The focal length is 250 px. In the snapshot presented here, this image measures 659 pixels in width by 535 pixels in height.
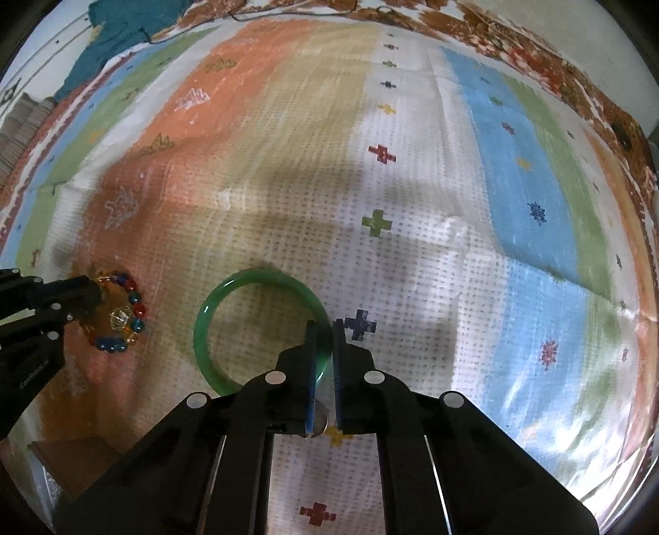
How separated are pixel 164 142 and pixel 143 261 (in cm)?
11.2

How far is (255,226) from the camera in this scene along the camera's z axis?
0.140 m

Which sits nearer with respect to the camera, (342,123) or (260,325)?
(260,325)

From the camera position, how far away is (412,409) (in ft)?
0.205

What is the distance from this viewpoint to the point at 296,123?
0.554 feet

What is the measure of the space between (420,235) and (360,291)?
4.8cm

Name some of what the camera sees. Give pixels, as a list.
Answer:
- bead bracelet [138,311]
- green bangle [206,325]

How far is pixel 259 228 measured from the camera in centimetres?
14.0

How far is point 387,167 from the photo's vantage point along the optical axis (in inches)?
5.98

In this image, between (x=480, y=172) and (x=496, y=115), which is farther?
(x=496, y=115)

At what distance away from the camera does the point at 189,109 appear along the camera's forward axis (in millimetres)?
179

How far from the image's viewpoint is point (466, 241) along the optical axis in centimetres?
13.2

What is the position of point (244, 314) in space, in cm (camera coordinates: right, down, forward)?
(-4.4, 2.4, 12.6)

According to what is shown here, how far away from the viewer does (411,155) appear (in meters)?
0.160

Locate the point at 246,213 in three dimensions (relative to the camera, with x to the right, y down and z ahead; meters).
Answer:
(-0.049, -0.033, 0.143)

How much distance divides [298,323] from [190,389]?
0.237 ft

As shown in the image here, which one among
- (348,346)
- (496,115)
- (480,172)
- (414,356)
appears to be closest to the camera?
(348,346)

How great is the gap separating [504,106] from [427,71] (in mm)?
106
